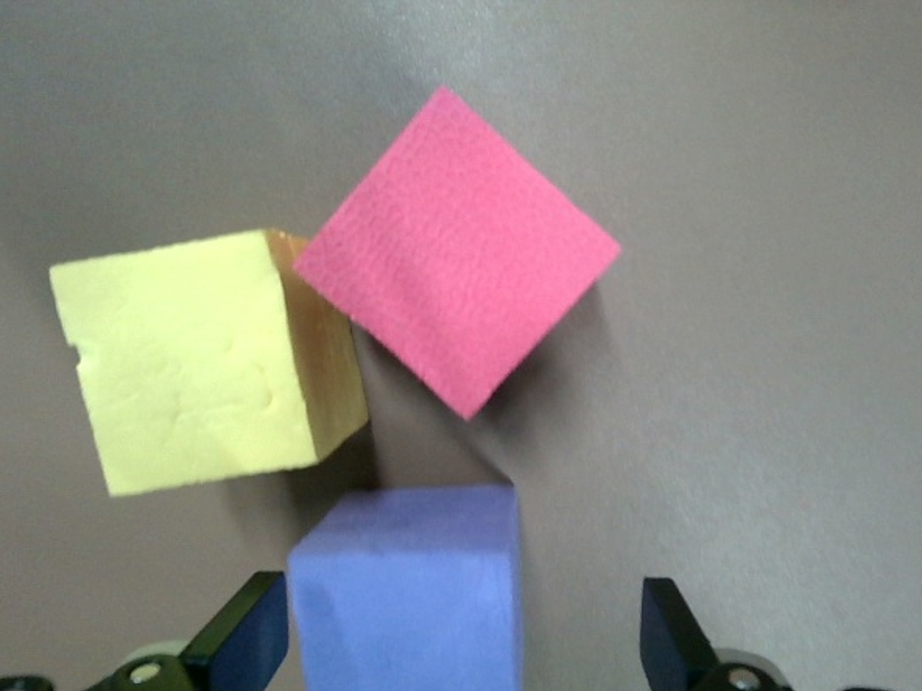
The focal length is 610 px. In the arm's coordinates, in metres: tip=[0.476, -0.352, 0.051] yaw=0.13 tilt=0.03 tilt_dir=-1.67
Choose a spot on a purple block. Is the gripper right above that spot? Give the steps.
Purple block: pixel (407, 613)
Spot straight below the gripper: (465, 608)
Offset right in the image ≈ -0.015 m
Offset up in the image ≈ -0.001 m
Image right, in the arm's axes = (cos(yaw), sin(yaw)) = (cos(0.13), sin(0.13)) = (0.992, 0.130)
Image up, in the arm's axes = (-sin(yaw), cos(yaw)) = (-0.130, 0.992)
Move = offset right × image right + offset up × image up = -0.015 × (0.992, 0.130) + (-0.001) × (-0.130, 0.992) = (-0.015, -0.003) m
Target = tip + move = (0.476, -0.352) + (-0.015, -0.003) = (0.461, -0.355) m
Length of the move = √((-0.015)² + (-0.003)²) = 0.015 m
Lined up (within 0.02 m)? 0.015 < 0.02, so yes
